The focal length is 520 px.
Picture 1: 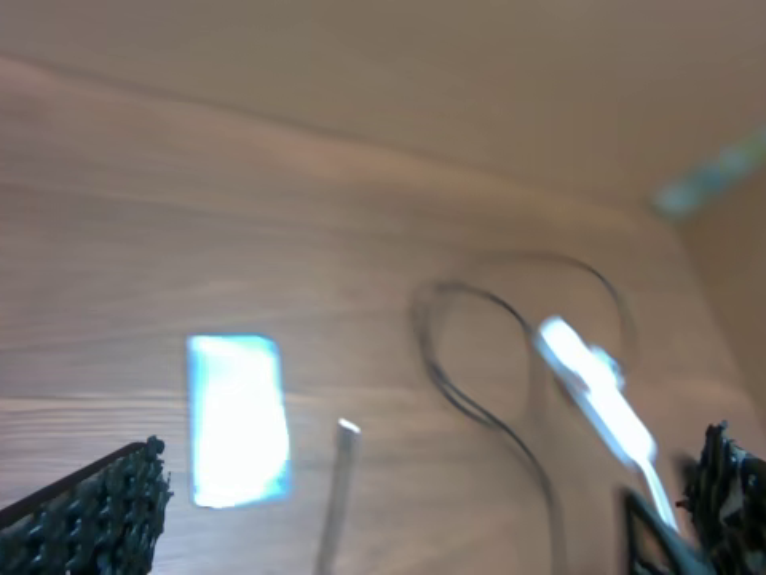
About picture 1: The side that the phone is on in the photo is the left.
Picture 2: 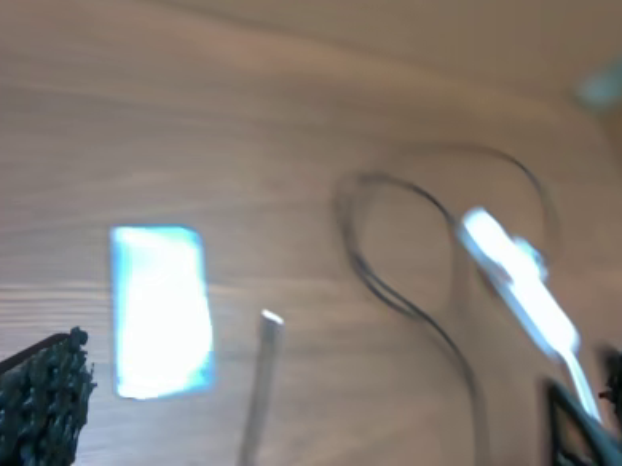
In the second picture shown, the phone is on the left.
